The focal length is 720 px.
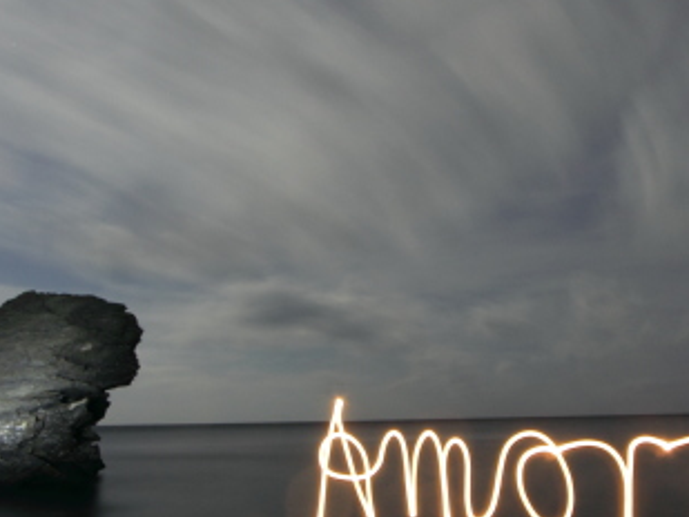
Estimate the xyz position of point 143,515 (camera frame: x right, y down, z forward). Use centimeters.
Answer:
(-802, 1032, 2828)

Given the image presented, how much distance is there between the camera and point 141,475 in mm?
55214

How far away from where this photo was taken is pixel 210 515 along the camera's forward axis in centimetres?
2853

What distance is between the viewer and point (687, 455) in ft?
214

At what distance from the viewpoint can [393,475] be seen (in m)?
47.6

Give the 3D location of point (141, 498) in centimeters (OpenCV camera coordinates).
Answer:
(-1042, 1237, 3637)

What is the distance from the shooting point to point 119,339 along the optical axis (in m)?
37.3

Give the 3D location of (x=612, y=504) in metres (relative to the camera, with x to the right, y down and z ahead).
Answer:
(10.69, 10.04, 29.40)

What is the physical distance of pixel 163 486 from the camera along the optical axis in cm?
4404

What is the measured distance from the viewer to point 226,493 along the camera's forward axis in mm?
38604

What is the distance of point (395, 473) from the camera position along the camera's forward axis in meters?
49.0

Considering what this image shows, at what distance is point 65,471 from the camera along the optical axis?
3395cm
